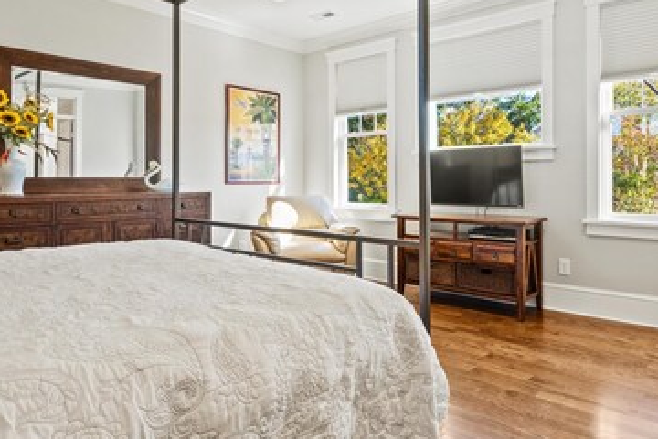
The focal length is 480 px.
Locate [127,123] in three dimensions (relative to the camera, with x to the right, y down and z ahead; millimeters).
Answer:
(-1662, -824, 4154)

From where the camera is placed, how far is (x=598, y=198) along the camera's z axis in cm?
340

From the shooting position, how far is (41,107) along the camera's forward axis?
365 cm

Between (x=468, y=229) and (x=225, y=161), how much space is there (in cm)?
245

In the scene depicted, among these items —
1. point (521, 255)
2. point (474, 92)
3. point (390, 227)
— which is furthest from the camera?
point (390, 227)

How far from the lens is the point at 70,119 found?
3846 mm

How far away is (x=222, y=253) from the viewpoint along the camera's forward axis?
211 cm

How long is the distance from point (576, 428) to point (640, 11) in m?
2.85

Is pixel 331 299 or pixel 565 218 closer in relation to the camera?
pixel 331 299

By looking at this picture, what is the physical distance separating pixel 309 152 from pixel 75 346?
469 cm

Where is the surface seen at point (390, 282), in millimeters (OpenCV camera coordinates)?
(229, 219, 1738)

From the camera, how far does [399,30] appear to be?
4.58 metres

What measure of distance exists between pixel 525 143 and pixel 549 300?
127cm

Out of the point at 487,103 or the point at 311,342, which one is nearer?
the point at 311,342

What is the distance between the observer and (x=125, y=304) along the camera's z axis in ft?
4.24

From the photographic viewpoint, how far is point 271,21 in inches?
186

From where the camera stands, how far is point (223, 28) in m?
4.74

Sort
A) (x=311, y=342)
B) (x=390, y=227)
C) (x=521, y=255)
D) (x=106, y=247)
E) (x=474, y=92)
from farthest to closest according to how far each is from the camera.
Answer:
(x=390, y=227) → (x=474, y=92) → (x=521, y=255) → (x=106, y=247) → (x=311, y=342)

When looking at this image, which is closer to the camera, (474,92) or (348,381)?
(348,381)

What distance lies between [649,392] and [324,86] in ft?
13.6

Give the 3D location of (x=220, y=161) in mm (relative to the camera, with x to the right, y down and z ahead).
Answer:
(-1038, -587, 4809)

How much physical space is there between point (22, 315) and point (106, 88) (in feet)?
10.8

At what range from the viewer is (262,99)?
5.12 metres
